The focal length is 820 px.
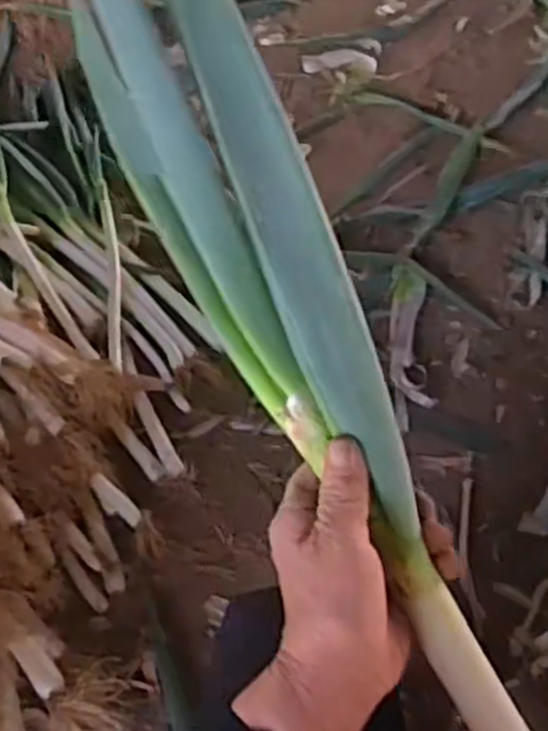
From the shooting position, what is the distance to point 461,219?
127.7cm

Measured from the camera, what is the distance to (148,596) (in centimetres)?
91.8

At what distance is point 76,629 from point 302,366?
62.7cm

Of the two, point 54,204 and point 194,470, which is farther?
point 54,204

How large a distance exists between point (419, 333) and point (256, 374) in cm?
77.5

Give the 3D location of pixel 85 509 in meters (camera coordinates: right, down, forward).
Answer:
(-0.230, 0.176, 0.985)

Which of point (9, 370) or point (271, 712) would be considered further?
point (9, 370)

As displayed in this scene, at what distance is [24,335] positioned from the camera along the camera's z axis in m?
0.998

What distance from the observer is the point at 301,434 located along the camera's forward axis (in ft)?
1.369

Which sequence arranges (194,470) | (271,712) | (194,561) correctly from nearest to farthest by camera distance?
(271,712)
(194,561)
(194,470)

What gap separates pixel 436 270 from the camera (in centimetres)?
122.7

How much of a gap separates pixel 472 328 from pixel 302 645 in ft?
2.767

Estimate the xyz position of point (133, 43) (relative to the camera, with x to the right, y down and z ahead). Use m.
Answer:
(-0.078, -0.179, 0.449)

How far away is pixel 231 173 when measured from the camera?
435 millimetres

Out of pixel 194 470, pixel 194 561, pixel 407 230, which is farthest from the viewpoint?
pixel 407 230

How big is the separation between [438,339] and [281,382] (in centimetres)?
76.7

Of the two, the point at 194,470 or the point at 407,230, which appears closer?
the point at 194,470

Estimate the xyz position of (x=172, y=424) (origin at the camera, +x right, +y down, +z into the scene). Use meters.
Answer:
(-0.135, 0.078, 1.070)

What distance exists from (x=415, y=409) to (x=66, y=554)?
1.551ft

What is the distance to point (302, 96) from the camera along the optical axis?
147.6 cm

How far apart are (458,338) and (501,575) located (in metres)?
0.332

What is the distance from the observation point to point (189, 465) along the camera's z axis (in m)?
1.030

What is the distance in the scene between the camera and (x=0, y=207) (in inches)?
47.39
